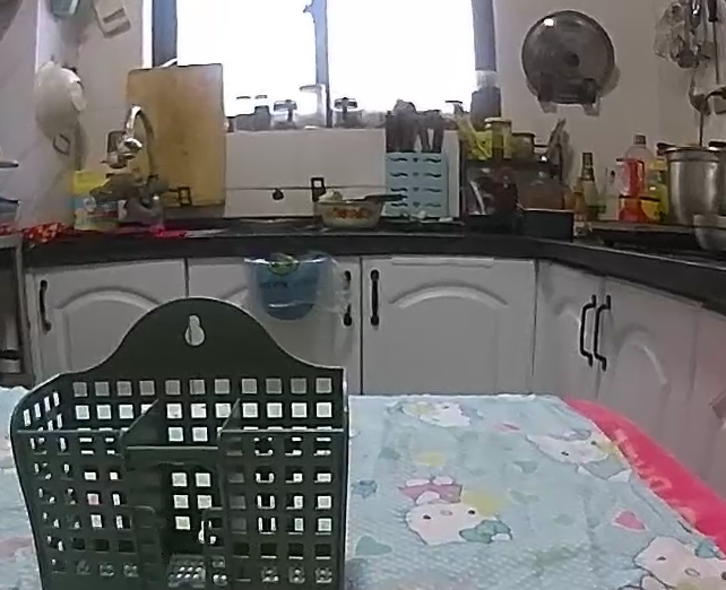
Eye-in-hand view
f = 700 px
Query: What's the range from the camera to pixel (627, 337)? Use cm. Round it. Leave out the unit.
Result: 102
Query: Estimate the distance between the camera and pixel (674, 131). Use cm. Round it. Leave out the unit.
Result: 193
Query: how about pixel (226, 189), is it farther than 400 centimetres from the camera
Write 1 for yes and 0 for no.
Result: 0
Query: what is the distance from camera to pixel (330, 122) minus the distance to pixel (619, 582)
Use cm. Round it. Leave out the unit.
Result: 178
